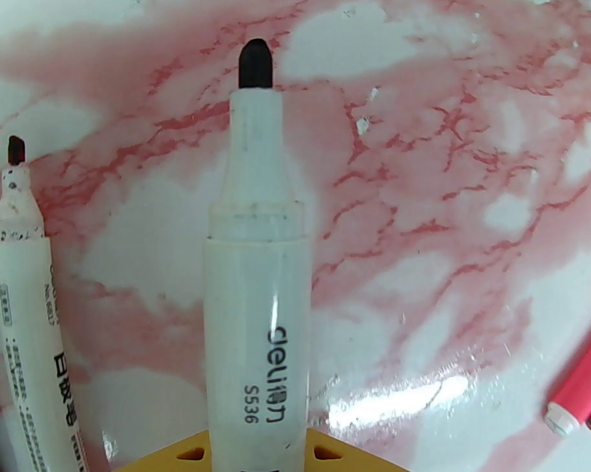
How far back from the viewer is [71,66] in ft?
0.318

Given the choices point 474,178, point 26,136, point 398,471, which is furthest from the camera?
point 474,178

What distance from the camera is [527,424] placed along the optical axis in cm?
12.1

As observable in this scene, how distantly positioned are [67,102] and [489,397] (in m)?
0.145

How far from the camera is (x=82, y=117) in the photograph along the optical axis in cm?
9.8

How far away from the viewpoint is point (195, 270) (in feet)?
0.338

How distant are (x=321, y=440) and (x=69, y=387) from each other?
60mm

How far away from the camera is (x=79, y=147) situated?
9.8 cm

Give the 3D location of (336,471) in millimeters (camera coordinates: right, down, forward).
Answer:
(8, 43, 72)

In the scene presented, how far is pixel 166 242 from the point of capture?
10.2cm

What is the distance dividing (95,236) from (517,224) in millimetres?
116

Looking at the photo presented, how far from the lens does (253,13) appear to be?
105mm

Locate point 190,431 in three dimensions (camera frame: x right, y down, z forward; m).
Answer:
(-0.026, 0.051, 0.103)

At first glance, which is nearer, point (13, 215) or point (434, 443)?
point (13, 215)

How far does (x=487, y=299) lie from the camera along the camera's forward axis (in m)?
0.117

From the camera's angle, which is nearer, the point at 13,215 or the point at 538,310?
the point at 13,215

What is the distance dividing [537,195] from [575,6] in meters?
0.086

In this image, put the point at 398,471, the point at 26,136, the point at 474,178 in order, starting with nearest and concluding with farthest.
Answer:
the point at 398,471
the point at 26,136
the point at 474,178

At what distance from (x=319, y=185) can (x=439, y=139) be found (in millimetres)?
37

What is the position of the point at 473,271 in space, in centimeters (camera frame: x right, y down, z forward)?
(5.0, 1.0, 11.6)

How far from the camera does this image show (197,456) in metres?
0.077

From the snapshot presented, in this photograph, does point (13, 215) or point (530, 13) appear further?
point (530, 13)
